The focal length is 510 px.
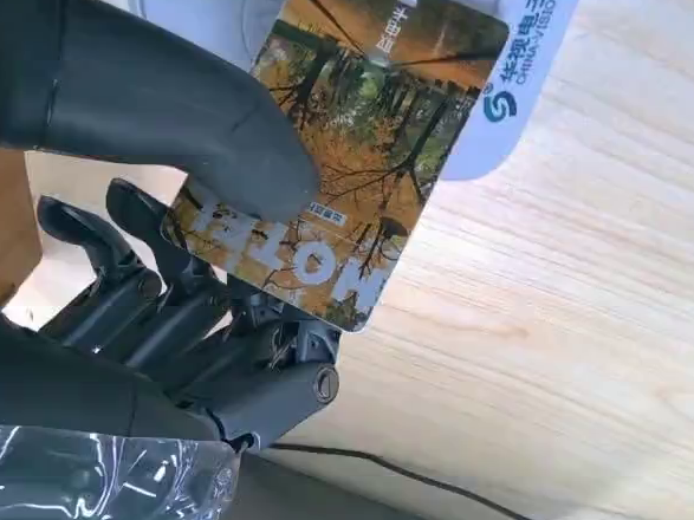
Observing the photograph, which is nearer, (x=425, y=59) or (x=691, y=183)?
(x=425, y=59)

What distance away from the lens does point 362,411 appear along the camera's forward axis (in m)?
0.330

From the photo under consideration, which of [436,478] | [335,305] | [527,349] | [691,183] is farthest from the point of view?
[436,478]

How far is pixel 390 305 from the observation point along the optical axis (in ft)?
0.846

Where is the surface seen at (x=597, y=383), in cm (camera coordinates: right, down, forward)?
(12.5, 6.2, 26.7)

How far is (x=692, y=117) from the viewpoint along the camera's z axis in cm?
16.9

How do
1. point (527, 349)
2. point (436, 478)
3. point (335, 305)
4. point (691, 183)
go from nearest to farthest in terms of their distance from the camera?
point (335, 305) → point (691, 183) → point (527, 349) → point (436, 478)

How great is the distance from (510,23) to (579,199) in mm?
82

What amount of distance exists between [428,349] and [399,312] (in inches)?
1.22

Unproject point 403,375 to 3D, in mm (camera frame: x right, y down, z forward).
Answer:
(32, 66, 295)

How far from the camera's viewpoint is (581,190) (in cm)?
19.4

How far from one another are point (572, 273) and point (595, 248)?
0.015 m

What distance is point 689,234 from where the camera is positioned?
0.198 metres

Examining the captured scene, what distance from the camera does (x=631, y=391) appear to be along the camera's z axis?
26.6 centimetres

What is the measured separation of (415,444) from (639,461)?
128mm

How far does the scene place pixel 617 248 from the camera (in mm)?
208

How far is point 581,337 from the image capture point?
0.809 feet

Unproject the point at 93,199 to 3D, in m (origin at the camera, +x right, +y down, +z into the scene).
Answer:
(-0.128, -0.031, 0.248)

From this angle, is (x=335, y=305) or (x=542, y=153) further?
(x=542, y=153)

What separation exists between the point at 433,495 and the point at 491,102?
0.322 meters

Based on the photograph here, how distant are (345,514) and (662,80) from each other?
1.140 ft

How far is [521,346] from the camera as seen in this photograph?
259 millimetres
